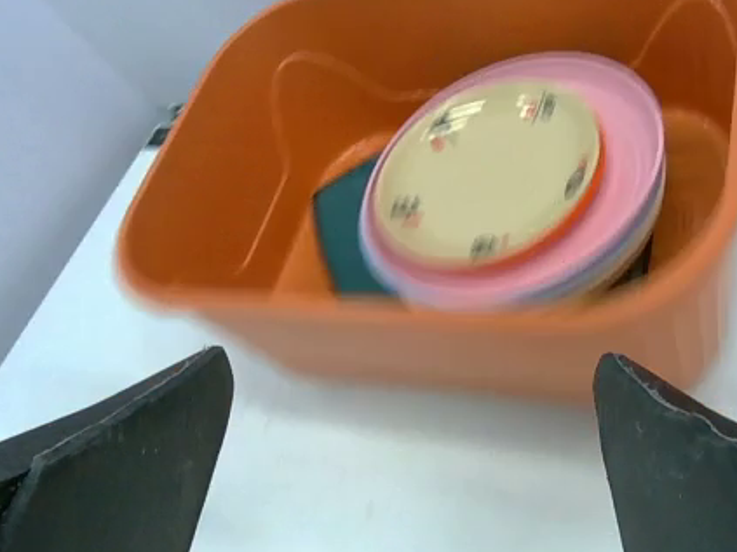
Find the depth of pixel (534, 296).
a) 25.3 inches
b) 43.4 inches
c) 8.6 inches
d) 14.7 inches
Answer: d) 14.7 inches
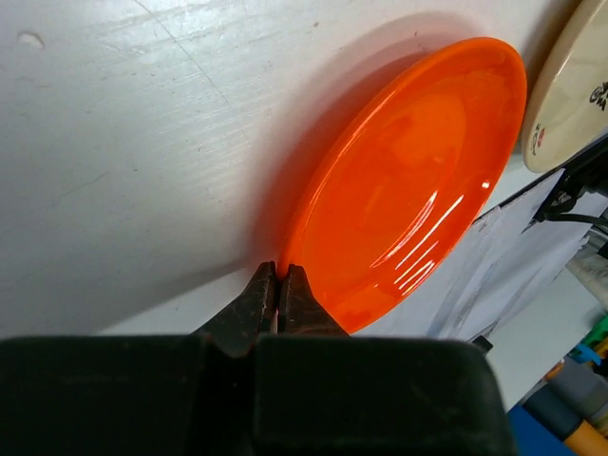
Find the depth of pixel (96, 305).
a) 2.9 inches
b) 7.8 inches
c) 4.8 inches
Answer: c) 4.8 inches
